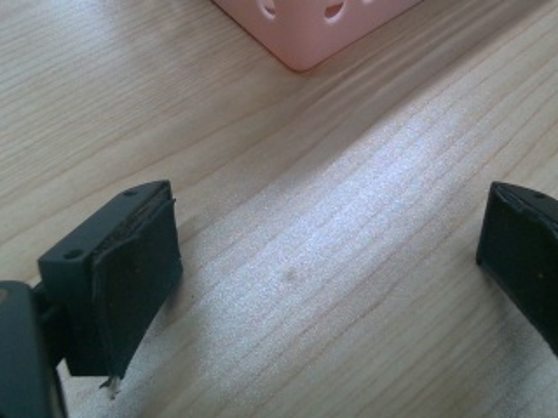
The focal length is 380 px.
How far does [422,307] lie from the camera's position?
0.10m

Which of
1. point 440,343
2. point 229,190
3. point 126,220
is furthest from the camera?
point 229,190

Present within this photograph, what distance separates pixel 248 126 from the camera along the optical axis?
12.5cm

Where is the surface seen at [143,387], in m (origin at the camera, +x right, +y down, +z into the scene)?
(-0.033, 0.044, 0.094)

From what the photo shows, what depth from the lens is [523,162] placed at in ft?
0.37

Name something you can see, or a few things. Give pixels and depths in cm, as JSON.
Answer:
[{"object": "basket", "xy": [311, 33], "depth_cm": 12.1}]

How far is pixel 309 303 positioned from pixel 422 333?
30mm

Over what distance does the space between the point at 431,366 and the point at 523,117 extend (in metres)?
0.09

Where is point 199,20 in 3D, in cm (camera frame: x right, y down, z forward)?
(-3.0, -7.3, 14.7)

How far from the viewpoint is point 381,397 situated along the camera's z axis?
9.0cm

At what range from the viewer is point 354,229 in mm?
108

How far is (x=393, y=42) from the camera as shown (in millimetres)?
137

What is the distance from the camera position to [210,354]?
96 mm

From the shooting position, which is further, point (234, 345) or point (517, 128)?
point (517, 128)

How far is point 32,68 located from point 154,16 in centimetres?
4.8

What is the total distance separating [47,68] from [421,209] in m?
0.14

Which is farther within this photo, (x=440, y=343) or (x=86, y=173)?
(x=86, y=173)

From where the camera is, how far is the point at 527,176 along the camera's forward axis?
0.366 ft
